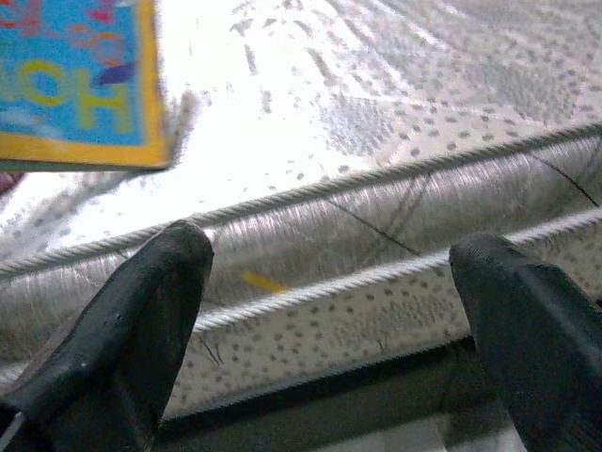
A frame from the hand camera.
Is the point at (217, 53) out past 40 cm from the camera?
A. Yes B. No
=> A
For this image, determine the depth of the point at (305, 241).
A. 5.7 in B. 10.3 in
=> B
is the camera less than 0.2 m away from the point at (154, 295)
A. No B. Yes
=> B
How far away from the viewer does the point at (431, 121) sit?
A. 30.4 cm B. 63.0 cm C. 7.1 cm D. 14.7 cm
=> A
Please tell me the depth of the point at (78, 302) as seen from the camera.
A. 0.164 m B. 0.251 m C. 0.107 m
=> B
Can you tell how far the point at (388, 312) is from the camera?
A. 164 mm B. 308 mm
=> B
